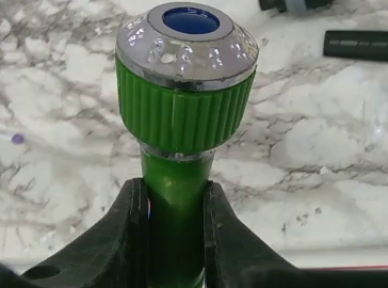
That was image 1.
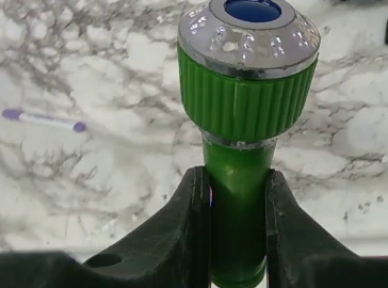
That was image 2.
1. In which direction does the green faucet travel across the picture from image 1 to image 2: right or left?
right
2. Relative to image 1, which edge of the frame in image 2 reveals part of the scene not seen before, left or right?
left
